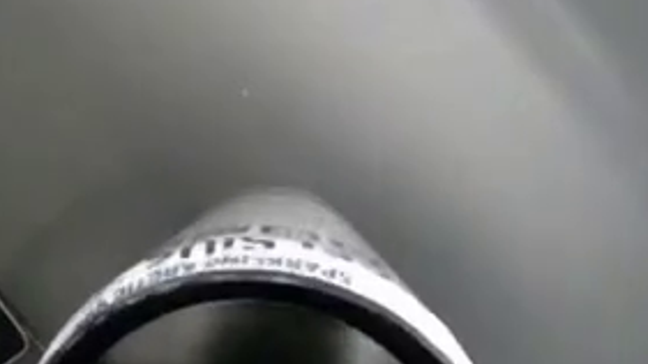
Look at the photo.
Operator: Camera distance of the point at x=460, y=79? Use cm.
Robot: approximately 23.3 centimetres
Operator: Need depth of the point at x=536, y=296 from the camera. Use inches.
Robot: approximately 9.3 inches
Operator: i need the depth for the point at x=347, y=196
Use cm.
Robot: approximately 23.3 centimetres
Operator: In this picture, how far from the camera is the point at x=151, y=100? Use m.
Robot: approximately 0.229 metres
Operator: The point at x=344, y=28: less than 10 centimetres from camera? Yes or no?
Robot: no
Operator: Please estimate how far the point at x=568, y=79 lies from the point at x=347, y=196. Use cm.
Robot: approximately 6.9 centimetres
